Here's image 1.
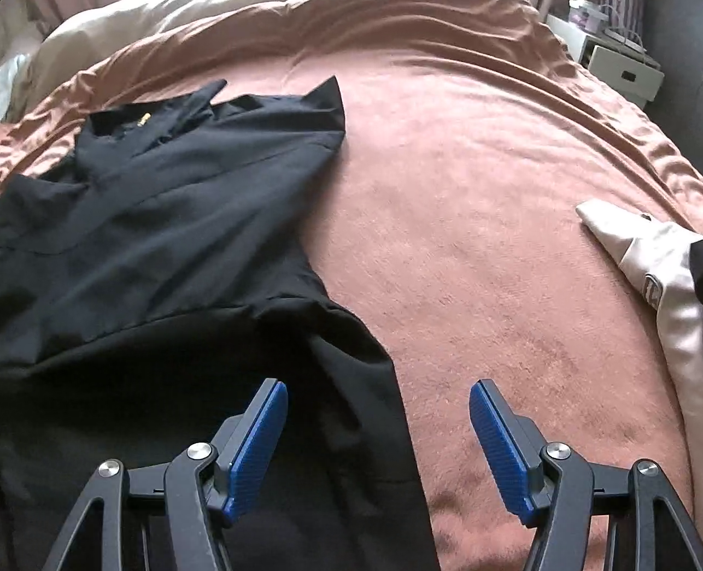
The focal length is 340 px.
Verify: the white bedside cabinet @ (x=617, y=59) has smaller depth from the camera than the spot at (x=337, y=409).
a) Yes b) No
b

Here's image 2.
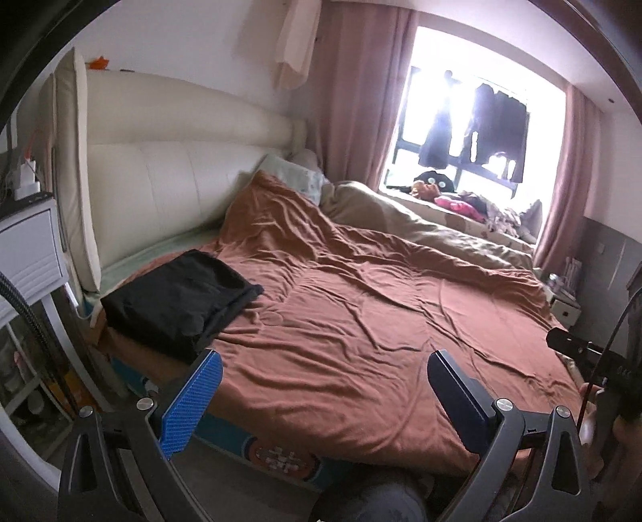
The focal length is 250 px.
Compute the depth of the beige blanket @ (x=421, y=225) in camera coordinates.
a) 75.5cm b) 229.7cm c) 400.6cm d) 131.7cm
d

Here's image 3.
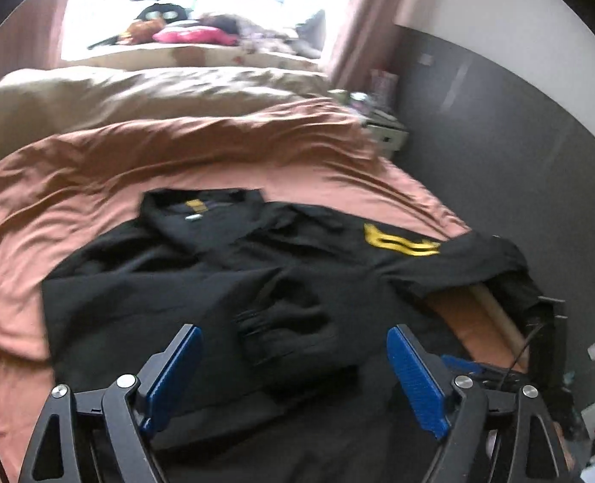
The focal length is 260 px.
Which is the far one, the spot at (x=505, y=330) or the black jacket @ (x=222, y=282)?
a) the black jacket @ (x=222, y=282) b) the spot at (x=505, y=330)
b

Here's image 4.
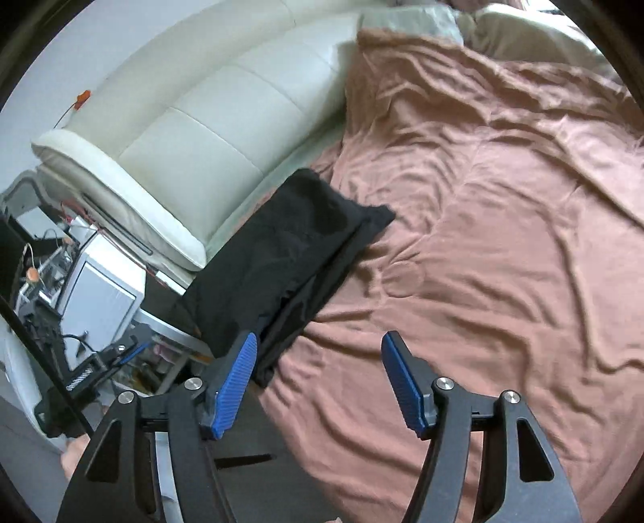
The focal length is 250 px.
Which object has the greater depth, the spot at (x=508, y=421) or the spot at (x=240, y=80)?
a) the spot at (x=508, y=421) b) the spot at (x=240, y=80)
b

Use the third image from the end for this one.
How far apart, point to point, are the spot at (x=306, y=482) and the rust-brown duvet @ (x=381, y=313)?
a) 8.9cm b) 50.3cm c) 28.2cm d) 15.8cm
b

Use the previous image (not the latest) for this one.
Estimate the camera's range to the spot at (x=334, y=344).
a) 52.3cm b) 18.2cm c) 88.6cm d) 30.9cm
d

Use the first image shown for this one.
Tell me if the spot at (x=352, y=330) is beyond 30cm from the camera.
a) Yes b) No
b

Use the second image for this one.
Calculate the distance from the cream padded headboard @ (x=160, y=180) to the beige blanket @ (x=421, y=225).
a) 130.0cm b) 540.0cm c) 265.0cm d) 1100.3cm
a

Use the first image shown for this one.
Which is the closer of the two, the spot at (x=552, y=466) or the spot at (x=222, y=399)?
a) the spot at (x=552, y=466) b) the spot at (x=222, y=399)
a

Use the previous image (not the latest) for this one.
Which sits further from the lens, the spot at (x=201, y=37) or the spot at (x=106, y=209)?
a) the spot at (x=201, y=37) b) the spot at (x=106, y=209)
a

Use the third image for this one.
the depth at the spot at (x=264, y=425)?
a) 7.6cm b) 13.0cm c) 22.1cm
c

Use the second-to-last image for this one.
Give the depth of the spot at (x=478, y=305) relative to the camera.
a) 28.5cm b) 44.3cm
b

